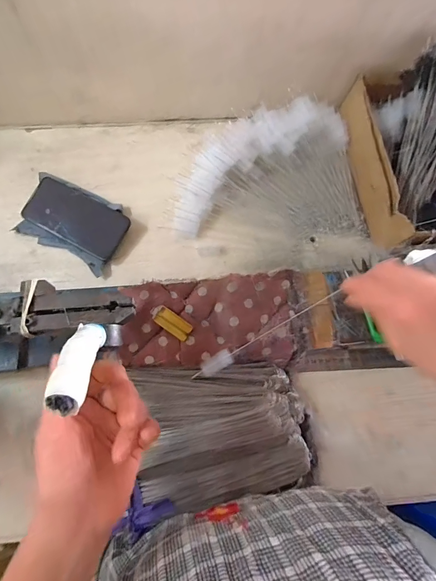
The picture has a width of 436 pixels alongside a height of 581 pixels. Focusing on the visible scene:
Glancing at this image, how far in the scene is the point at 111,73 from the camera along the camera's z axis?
1.561 feet

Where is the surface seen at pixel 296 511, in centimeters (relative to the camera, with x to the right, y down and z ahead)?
(6.3, 18.1, 29.5)

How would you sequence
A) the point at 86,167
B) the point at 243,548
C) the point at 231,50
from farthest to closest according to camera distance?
the point at 86,167
the point at 231,50
the point at 243,548

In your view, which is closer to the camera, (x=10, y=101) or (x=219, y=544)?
(x=219, y=544)

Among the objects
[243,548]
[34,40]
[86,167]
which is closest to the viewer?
[243,548]

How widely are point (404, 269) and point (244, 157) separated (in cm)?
30.8

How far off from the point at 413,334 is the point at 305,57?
46.2cm

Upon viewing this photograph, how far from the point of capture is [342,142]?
1.840 feet

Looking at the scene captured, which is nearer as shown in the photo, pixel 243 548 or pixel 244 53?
pixel 243 548

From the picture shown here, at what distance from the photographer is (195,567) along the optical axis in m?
0.256

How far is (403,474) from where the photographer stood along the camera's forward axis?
18.49 inches

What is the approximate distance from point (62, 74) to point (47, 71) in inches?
0.81

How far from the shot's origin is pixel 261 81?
0.528m

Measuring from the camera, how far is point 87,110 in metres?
0.511

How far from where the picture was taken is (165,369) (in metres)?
0.424

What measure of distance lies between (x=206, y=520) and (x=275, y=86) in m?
0.596

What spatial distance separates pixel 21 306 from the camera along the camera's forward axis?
310 mm

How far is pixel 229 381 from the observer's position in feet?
1.426

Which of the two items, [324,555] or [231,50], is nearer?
[324,555]

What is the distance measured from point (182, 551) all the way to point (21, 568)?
115 millimetres

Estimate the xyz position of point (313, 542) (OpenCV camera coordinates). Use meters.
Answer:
(0.067, 0.181, 0.262)

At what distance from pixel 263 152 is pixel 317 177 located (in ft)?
0.315

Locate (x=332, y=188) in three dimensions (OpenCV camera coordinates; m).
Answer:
(0.180, -0.167, 0.544)
